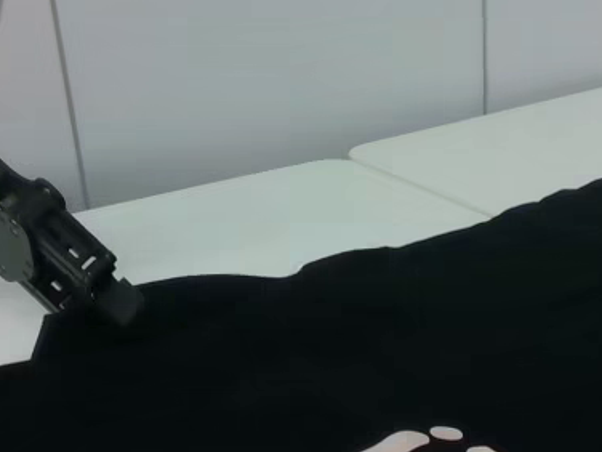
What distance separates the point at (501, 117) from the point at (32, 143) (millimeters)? 431 mm.
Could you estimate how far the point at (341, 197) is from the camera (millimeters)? 734 mm.
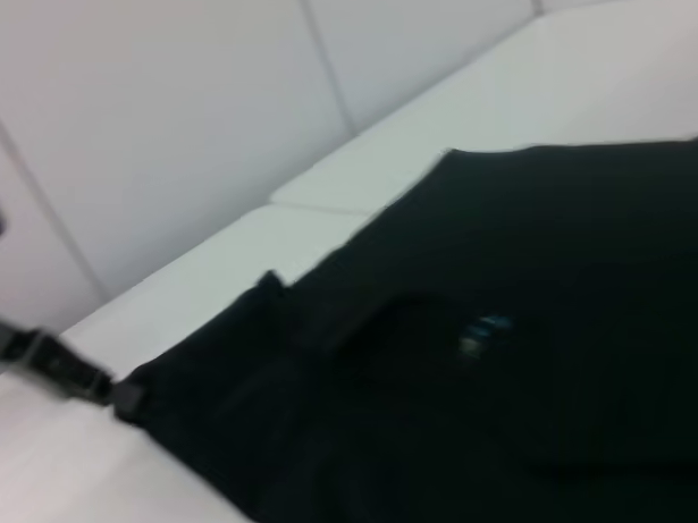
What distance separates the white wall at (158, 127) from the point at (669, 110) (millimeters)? 554 mm.
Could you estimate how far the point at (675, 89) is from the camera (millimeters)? 662 mm.
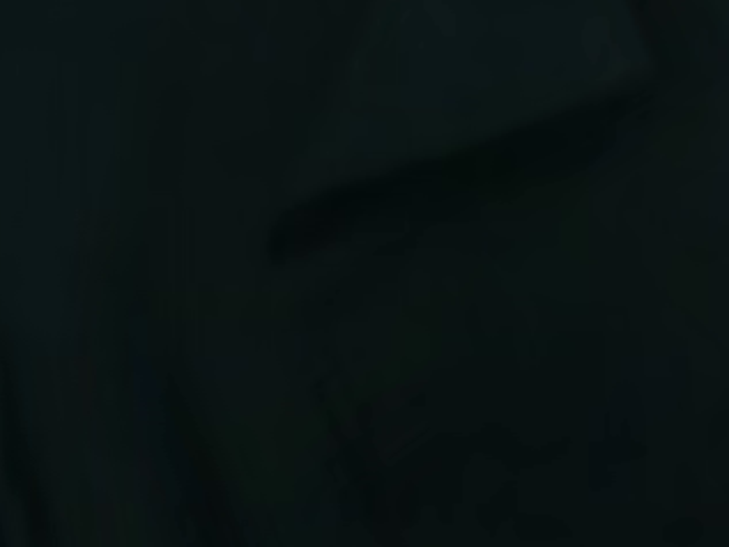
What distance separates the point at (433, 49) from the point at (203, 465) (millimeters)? 82 mm.
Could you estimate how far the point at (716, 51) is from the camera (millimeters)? 234 mm.
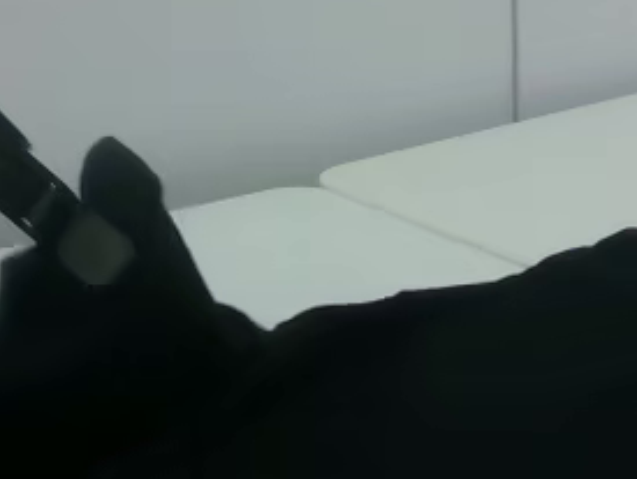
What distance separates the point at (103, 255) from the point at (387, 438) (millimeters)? 123 mm.
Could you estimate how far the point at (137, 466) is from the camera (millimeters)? 497 mm.
